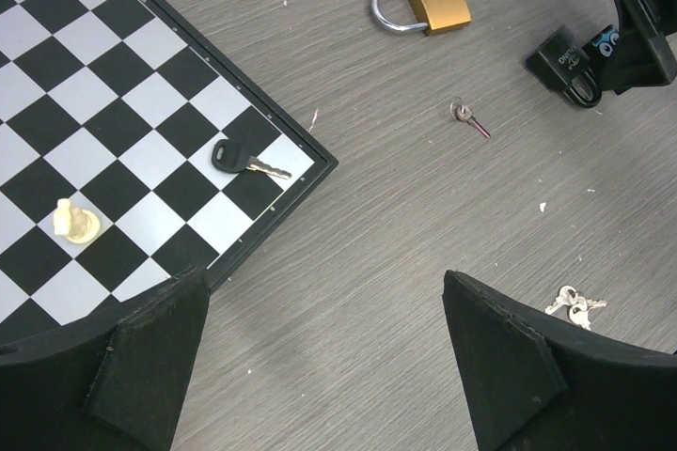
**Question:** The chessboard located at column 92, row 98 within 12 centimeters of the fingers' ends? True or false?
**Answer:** False.

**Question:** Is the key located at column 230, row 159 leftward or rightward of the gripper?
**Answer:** I'm going with left.

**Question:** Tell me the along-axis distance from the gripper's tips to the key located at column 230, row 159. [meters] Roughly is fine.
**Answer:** 0.16 meters more.

